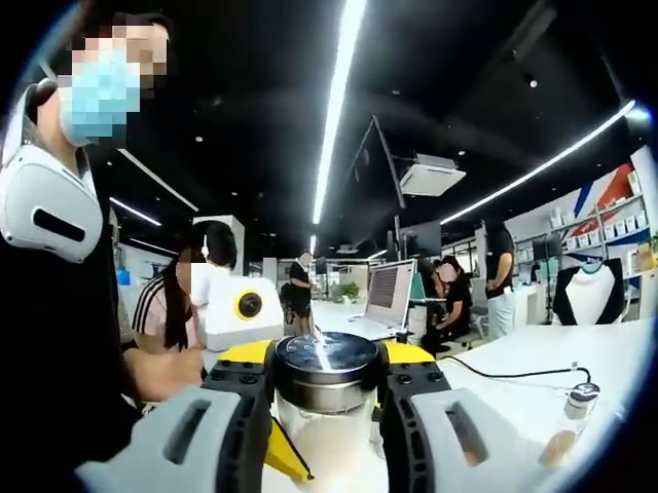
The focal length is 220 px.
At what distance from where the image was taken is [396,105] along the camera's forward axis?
6.988ft

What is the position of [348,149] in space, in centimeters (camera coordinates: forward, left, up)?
(298.9, -32.8, 143.5)

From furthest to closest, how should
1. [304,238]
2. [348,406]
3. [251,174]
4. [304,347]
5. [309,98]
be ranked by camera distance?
1. [304,238]
2. [251,174]
3. [309,98]
4. [304,347]
5. [348,406]

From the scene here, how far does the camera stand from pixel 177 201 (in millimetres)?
3751

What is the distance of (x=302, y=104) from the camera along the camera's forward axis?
2103 mm

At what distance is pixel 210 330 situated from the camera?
14.5 centimetres

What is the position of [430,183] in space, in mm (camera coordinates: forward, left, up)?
(3020, -1633, 982)

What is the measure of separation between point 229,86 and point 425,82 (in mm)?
2159

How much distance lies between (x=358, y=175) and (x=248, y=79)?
1.878 meters

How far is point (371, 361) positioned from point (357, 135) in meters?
3.069

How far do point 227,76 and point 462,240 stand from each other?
6662 millimetres

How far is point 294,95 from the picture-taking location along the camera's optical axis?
196.0 cm

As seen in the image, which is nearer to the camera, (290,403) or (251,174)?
(290,403)

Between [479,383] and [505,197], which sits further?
[505,197]

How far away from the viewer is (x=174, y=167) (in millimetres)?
2819

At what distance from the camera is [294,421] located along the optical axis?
0.083 meters

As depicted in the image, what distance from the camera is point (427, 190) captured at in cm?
326.6
